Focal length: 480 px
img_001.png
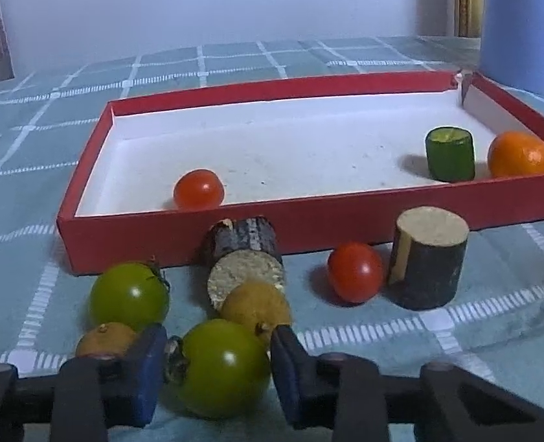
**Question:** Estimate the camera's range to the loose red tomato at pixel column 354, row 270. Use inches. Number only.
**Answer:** 8.0

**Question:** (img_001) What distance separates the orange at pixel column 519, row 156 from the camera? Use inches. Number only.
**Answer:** 10.7

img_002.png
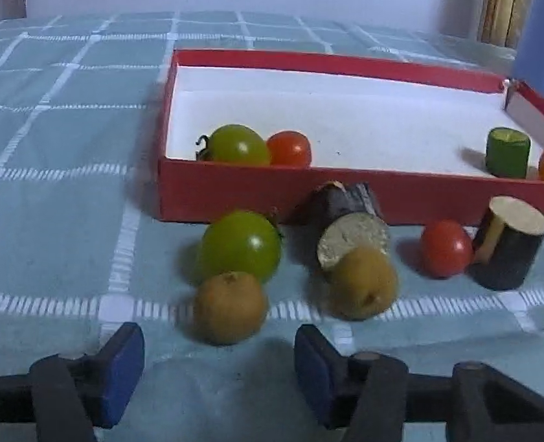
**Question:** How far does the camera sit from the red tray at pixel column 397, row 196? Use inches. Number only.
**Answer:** 9.2

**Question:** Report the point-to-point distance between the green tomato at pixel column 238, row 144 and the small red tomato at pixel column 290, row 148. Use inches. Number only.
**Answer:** 1.5

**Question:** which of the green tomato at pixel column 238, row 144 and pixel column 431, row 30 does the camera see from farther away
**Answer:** pixel column 431, row 30

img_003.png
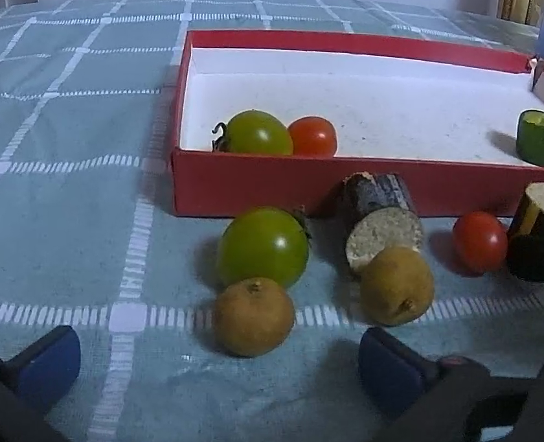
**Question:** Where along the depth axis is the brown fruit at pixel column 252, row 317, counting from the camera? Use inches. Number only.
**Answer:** 5.8

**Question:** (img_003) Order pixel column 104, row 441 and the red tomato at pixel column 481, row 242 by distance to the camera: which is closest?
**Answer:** pixel column 104, row 441

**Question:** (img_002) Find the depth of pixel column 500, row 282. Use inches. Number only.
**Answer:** 8.4

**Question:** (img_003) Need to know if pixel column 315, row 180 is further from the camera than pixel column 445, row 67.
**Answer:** no

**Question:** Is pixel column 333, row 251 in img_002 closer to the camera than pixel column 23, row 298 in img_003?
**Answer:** no

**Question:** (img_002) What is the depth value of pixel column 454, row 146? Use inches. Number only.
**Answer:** 13.4

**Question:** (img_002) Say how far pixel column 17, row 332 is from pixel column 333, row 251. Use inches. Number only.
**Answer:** 5.2

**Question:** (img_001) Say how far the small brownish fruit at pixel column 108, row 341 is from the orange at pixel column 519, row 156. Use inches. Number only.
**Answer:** 9.9

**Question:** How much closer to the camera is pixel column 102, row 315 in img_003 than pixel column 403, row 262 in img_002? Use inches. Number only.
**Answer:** 2.4

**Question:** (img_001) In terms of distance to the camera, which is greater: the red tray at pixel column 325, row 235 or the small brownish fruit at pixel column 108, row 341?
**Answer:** red tray

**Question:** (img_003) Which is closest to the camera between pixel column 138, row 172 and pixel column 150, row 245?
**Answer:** pixel column 150, row 245

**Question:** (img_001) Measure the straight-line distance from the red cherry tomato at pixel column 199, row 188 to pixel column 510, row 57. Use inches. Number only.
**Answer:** 16.9

